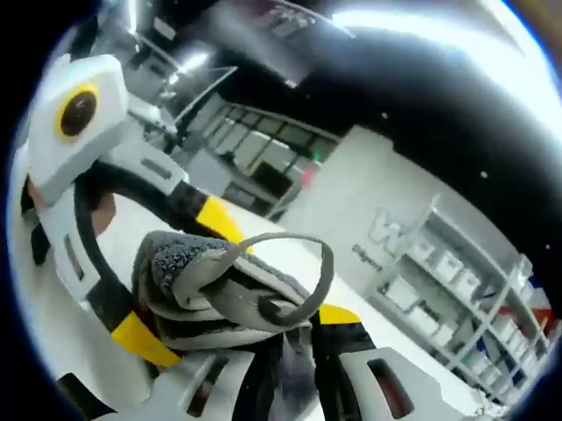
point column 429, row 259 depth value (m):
1.70
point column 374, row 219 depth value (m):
2.47
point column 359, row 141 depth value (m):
2.61
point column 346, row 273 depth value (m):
2.45
